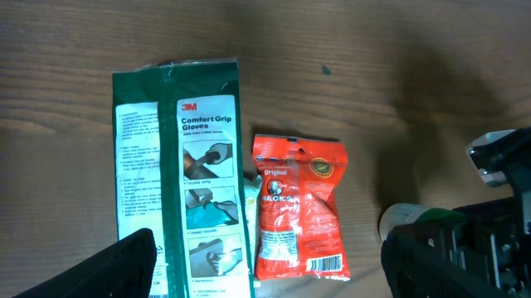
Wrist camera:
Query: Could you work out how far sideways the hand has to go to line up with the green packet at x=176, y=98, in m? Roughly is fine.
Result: left: 0.10
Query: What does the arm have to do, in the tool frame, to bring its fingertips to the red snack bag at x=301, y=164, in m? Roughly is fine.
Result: right: 0.04, down: 0.08, forward: 0.19
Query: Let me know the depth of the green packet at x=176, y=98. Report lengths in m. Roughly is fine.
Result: 0.28
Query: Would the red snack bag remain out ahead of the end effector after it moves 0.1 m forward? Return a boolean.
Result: true
